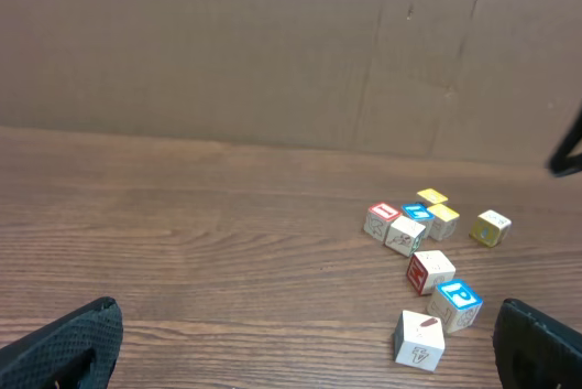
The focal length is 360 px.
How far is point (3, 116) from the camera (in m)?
0.571
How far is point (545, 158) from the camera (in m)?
0.675
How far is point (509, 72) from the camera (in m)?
0.588
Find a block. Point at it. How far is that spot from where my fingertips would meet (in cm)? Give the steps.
Where the fingertips would meet: at (299, 318), depth: about 9.5 cm
Block: at (419, 345), depth: about 26.3 cm
Ahead = object depth - fingertip depth = 26.3 - 9.5 = 16.8 cm
Right of the fingertips: about 8.7 cm
Down from the fingertips: about 8.0 cm
Total distance = sqrt(ahead^2 + right^2 + down^2) = sqrt(16.8^2 + 8.7^2 + 8.0^2) = 20.5 cm
